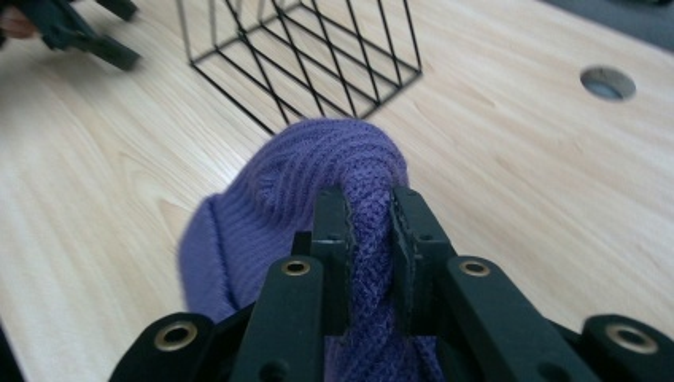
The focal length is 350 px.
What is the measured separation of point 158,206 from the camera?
28.0cm

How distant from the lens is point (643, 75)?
341 millimetres

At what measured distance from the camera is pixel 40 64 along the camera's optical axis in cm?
37.8

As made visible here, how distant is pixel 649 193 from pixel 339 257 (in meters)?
0.32

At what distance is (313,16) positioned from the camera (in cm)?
40.8

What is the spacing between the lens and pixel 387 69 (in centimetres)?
35.6

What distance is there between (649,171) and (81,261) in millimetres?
455

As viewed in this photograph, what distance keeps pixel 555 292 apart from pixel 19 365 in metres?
0.36

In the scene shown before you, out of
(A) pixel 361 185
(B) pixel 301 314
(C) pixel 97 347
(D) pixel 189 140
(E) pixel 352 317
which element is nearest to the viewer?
(B) pixel 301 314

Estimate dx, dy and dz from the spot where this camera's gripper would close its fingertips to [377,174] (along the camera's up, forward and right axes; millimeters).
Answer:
(14, 9, 6)

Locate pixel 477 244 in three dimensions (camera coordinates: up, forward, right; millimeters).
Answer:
(-39, 255, 105)

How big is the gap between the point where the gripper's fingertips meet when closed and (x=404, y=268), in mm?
31

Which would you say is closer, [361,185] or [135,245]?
[361,185]

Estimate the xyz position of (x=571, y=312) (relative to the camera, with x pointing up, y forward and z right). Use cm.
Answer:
(-8.0, 22.8, 15.7)

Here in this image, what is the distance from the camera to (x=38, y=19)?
0.31 m

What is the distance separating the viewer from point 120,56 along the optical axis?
0.35 meters

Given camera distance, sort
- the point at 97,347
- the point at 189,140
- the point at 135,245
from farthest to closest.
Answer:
the point at 189,140, the point at 135,245, the point at 97,347

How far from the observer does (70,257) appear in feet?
0.85

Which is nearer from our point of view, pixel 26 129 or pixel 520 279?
pixel 520 279

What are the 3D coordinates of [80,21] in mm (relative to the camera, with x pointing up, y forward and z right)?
(161, 323, -241)

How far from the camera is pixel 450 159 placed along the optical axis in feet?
0.97

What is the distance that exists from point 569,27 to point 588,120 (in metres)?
0.14

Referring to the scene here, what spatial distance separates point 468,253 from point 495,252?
2.0cm

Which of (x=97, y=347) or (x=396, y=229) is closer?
(x=396, y=229)

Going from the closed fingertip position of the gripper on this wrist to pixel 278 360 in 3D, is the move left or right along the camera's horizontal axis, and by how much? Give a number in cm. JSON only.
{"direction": "left", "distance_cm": 1.7}

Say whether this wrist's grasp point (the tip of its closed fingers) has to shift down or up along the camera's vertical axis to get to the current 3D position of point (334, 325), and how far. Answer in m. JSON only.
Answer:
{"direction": "down", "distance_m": 0.023}

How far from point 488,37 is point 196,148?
33.1cm
